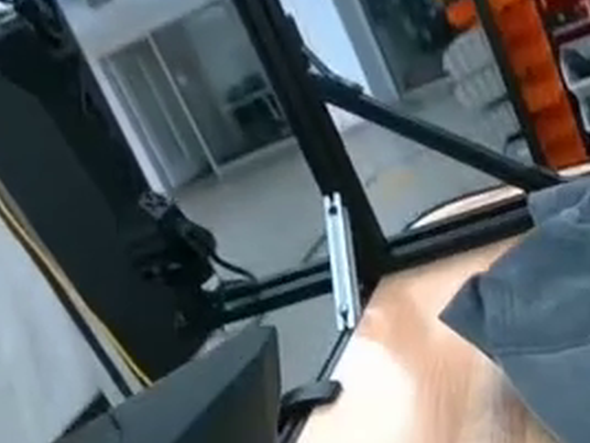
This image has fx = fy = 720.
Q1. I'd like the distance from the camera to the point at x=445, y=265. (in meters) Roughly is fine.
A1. 0.75 meters.

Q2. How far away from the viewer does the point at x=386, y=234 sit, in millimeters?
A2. 859 millimeters from the camera.

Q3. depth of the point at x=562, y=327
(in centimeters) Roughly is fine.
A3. It's about 40 centimeters away.

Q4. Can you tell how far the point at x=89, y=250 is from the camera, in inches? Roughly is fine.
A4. The camera is 119 inches from the point at x=89, y=250.

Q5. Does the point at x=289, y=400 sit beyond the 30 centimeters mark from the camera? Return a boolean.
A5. True

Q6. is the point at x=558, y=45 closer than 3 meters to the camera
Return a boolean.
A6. True

